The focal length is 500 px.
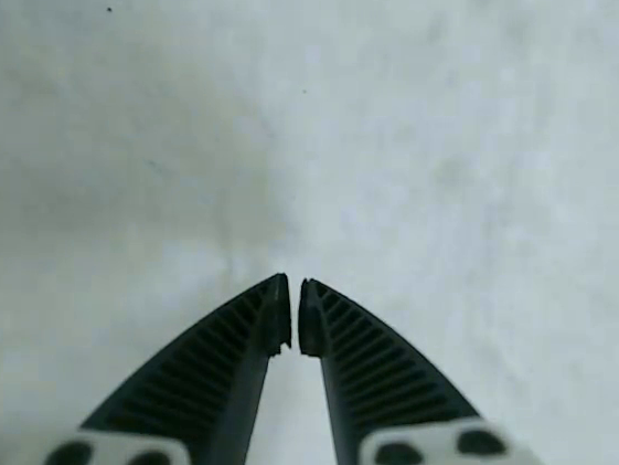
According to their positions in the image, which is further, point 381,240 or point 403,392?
point 381,240

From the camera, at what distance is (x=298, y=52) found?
0.388 feet

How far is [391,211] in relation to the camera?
0.131m

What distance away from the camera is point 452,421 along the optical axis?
8.1cm

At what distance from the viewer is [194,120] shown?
0.126m

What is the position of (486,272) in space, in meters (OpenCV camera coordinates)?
(0.048, 0.011, 0.136)

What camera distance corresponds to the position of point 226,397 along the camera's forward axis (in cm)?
9.0

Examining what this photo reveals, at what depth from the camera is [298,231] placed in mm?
135

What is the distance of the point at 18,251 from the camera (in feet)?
0.463

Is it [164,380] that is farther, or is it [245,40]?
[245,40]

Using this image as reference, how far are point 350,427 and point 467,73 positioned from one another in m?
0.084

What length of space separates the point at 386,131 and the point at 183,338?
68 millimetres

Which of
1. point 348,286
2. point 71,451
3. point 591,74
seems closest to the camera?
point 71,451

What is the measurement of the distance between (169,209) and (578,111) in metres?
0.106

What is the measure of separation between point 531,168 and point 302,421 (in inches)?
3.96

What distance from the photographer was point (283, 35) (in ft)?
0.385

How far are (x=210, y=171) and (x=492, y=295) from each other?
8.4 centimetres

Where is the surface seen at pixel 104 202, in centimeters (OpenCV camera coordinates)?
(-5.5, -0.8, 13.5)

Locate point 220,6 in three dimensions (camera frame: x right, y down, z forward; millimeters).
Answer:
(-21, -53, 116)

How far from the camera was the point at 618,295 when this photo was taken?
0.137 metres

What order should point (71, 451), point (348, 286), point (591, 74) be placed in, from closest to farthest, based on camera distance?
point (71, 451) < point (591, 74) < point (348, 286)

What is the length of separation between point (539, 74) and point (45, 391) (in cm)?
16.7

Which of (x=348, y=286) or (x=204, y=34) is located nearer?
(x=204, y=34)
